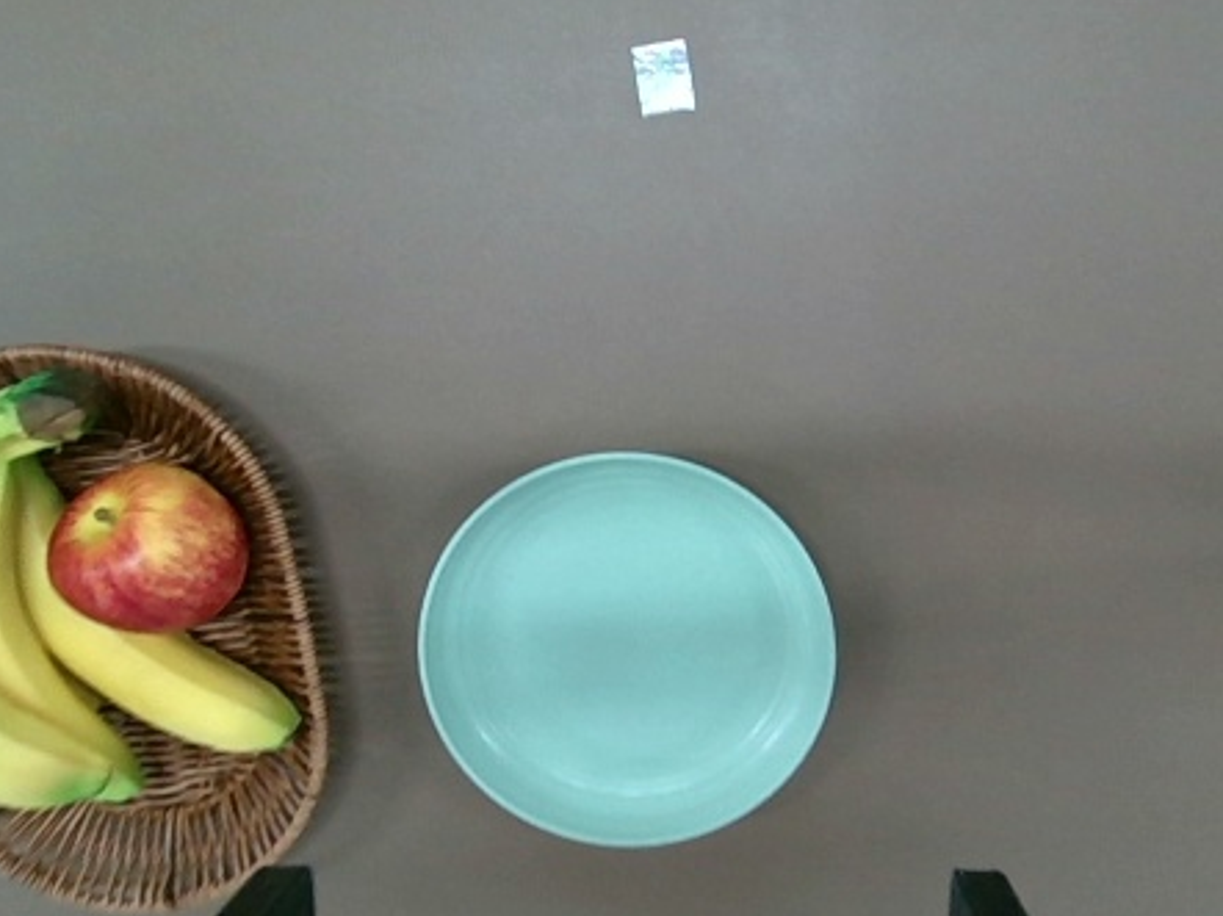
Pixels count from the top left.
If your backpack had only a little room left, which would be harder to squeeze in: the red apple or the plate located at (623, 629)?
The plate.
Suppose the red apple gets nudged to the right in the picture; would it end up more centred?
Yes.
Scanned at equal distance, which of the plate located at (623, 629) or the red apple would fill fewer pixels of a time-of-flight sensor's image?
The red apple.
